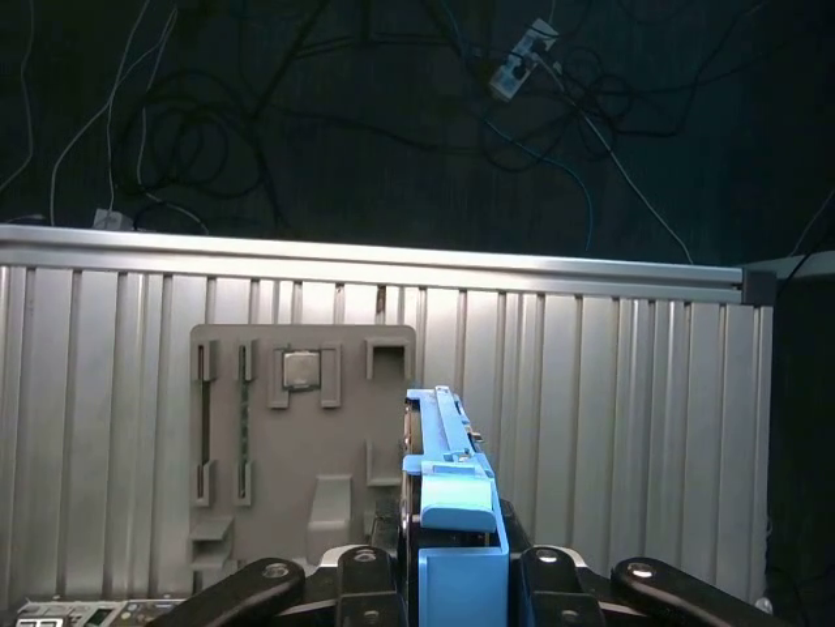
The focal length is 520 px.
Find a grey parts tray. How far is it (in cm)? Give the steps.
Position in the image: (296, 404)
Edge pixels: (301, 556), (302, 325)
Apparent size = √((302 − 301)² + (556 − 325)²) = 231 px
Actual size ≈ 21.6 cm
Depth = focal length × actual size / apparent size = 520 × 21.6 / 231 = 48.6 cm
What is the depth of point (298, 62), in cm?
131.2
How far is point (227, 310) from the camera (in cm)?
48.4
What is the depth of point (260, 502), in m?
0.474
